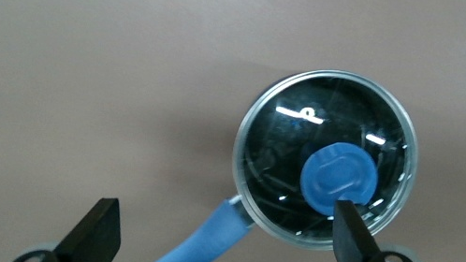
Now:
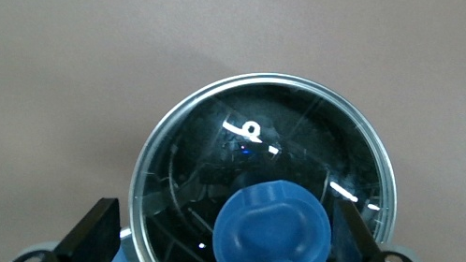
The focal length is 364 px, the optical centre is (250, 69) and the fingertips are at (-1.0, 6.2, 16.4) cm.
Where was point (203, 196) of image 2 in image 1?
[274, 164]
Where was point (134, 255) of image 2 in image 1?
[244, 213]
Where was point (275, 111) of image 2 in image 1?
[321, 97]
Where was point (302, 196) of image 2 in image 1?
[353, 149]
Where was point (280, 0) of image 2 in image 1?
[299, 7]
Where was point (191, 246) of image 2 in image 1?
[273, 200]
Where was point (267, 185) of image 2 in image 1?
[328, 147]
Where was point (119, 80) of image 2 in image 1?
[192, 94]
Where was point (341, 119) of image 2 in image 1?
[366, 90]
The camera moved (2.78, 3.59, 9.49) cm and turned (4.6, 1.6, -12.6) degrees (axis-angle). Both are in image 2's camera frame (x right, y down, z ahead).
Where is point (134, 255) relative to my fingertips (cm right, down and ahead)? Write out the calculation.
Same point in image 1: (244, 213)
Lens distortion: small
With the camera's turn undone = (244, 213) rotated by (-4.6, -1.6, 12.6) degrees = (198, 242)
Disparity in x = 198 - 134 = 64 px
Pixels from centre = 198 - 250 = -52 px
Depth = (focal length × move right - pixels from centre × move ahead) / disparity = (364 × 2.78 - (-52) × 9.49) / 64 = (1011.92 - (-493.48)) / 64 = 1505.4 / 64 = 23.5 cm
Right of the camera ≈ -7.6 cm
Down from the camera ≈ 12.2 cm
Offset = (right, down, depth) - fingertips = (-7.6, 12.2, 23.5) - (-1.0, 6.2, 16.4) = (-6.6, 6.0, 7.1) cm
Between the fingers? no
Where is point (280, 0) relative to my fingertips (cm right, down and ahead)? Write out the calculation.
Same point in image 1: (299, 7)
Lens distortion: small
With the camera's turn undone = (299, 7) rotated by (-4.6, -1.6, 12.6) degrees = (297, 48)
Disparity in y = 48 - 0 = 48 px
Pixels from centre = 48 - 69 = -21 px
Depth = (focal length × move down - pixels from centre × move ahead) / disparity = (364 × 3.59 - (-21) × 9.49) / 48 = (1306.76 - (-199.29)) / 48 = 1506.05 / 48 = 31.4 cm
Right of the camera = (x - centre x) × depth / focal length = (280 - 250) × 31.4 / 364 = 2.6 cm
Down from the camera = (y - centre y) × depth / focal length = (0 - 69) × 31.4 / 364 = -6.0 cm
Offset = (right, down, depth) - fingertips = (2.6, -6.0, 31.4) - (-1.0, 6.2, 16.4) = (3.6, -12.2, 15.0) cm
Between the fingers? no
